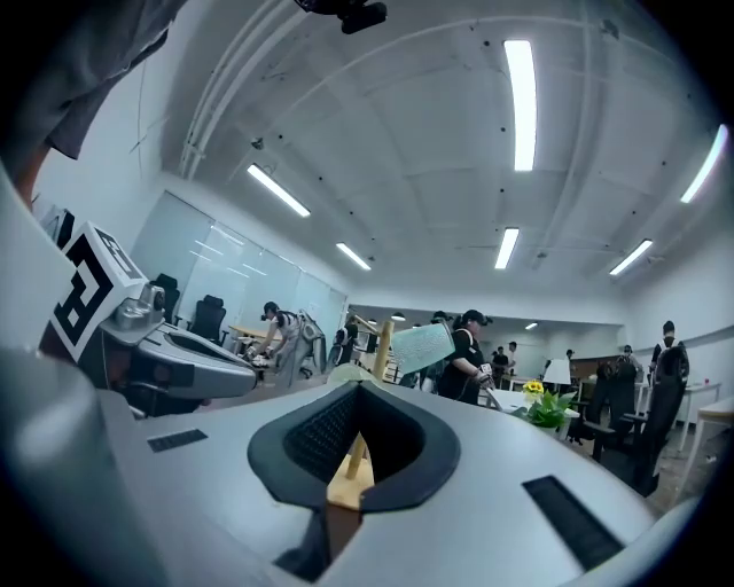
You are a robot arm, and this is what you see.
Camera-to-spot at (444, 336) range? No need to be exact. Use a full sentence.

The estimated depth of the spot at (444, 336) from the camera is 0.3 metres.

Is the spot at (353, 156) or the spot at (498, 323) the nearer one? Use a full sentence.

Looking at the spot at (353, 156) and the spot at (498, 323), the camera sits closer to the spot at (353, 156).

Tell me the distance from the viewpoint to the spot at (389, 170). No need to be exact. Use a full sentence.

The spot at (389, 170) appears at a camera distance of 2.4 metres.

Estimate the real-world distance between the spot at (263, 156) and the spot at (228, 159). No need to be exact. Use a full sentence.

In the real scene, the spot at (263, 156) and the spot at (228, 159) are separated by 0.8 metres, point to point.

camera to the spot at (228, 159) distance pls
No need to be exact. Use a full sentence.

Seen from the camera, the spot at (228, 159) lies at a depth of 2.2 metres.

